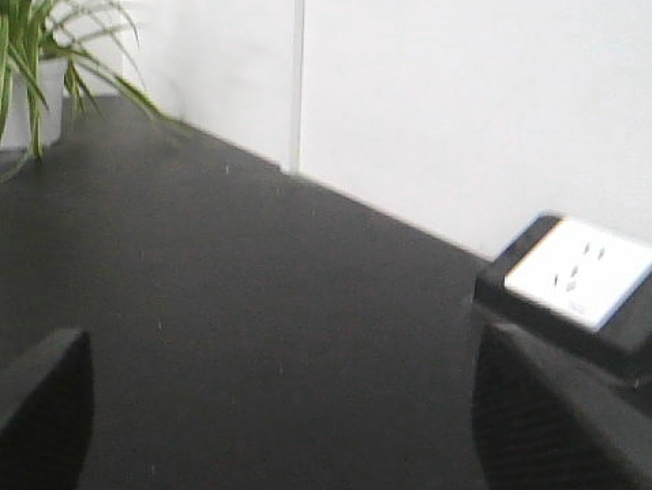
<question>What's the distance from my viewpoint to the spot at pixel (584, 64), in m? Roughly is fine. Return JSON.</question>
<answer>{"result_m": 0.56}</answer>
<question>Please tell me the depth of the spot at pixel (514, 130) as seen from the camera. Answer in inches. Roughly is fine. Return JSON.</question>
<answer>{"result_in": 25}</answer>
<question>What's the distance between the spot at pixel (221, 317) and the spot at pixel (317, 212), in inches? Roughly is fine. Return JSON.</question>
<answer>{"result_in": 11}</answer>
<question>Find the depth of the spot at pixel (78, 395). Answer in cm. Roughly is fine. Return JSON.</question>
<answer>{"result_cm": 11}</answer>
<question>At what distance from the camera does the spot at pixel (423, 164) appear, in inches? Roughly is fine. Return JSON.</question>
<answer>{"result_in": 29}</answer>
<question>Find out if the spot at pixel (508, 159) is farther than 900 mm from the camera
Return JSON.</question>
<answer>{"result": false}</answer>
